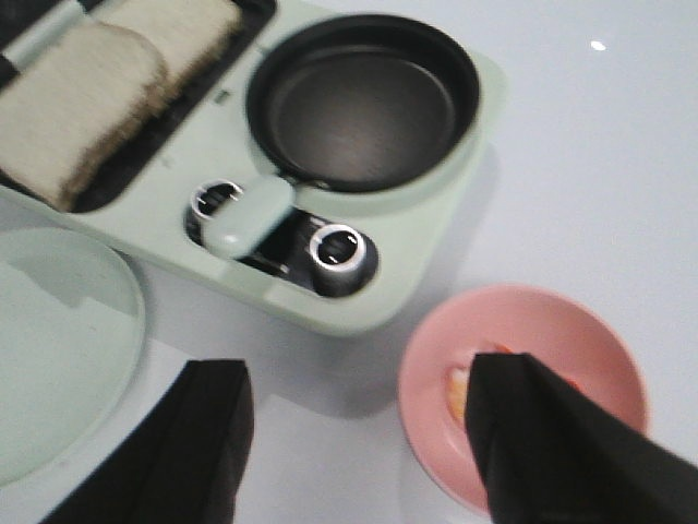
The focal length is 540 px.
Input: How much distance separates the camera from the point at <225, 461>?
(a) 0.169 m
(b) 0.087 m
Output: b
Input: Distance of the point at <128, 146> from the lens?
(a) 0.380 m
(b) 0.183 m
Output: a
Input: What's the camera depth reading for the point at <304, 116>?
(a) 0.392 m
(b) 0.699 m
(c) 0.220 m
(d) 1.246 m
Output: a
Input: depth from camera for the point at <139, 307>
(a) 1.018 m
(b) 0.513 m
(c) 0.364 m
(d) 0.723 m
Output: c
Input: What's farther from the viewpoint: the point at <585, 102> or the point at <303, 436>?
(a) the point at <303, 436>
(b) the point at <585, 102>
Output: b
Input: Need depth of the point at <338, 91> from the camera.
(a) 0.405 m
(b) 0.567 m
Output: a
Input: How distant is the point at <128, 146> from the point at <225, 461>?
(a) 0.475 m
(b) 0.339 m
Output: b
